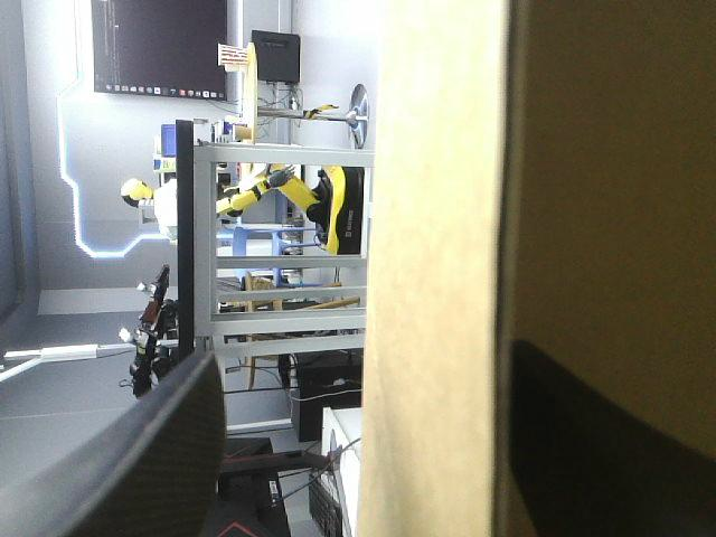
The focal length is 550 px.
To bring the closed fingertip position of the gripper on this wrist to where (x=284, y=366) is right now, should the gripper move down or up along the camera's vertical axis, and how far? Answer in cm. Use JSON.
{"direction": "down", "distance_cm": 51.7}

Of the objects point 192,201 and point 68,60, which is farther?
point 68,60

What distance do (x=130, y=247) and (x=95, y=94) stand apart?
1489 millimetres

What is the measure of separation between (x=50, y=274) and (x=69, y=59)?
204.2cm

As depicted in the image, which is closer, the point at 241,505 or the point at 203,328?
the point at 241,505

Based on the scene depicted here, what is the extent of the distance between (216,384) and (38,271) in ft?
19.96

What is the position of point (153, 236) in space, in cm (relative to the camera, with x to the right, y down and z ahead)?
(-201.7, -4.4, 560.1)

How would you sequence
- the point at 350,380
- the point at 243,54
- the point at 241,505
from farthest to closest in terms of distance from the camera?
the point at 243,54
the point at 350,380
the point at 241,505

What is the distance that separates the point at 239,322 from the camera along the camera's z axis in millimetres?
1876

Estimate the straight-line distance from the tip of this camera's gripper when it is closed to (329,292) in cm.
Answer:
282.7

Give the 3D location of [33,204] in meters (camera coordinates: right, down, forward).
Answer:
(-3.016, -0.346, 5.255)

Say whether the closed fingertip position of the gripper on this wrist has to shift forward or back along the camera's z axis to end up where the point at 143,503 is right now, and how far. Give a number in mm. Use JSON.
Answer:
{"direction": "back", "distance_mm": 41}

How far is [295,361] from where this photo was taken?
2203 millimetres

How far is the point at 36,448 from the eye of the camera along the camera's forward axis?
3396 mm

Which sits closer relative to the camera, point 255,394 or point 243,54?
point 255,394

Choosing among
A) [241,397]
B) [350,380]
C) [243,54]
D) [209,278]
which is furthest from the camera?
[243,54]

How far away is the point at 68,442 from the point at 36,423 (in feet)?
1.12

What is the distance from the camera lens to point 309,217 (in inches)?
142.07

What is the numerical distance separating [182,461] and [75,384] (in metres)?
4.47

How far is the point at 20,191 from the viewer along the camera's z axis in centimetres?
507.4

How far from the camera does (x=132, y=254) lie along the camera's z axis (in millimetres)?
5582

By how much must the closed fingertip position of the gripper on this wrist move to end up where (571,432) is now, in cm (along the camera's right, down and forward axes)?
(3.1, -0.2, -3.5)

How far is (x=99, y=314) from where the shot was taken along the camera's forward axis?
5.49 m

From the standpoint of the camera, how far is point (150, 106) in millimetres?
5311

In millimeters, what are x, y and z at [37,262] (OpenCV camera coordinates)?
(-3045, 207, 5380)

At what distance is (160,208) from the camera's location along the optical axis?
8.514 feet

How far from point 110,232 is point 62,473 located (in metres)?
5.90
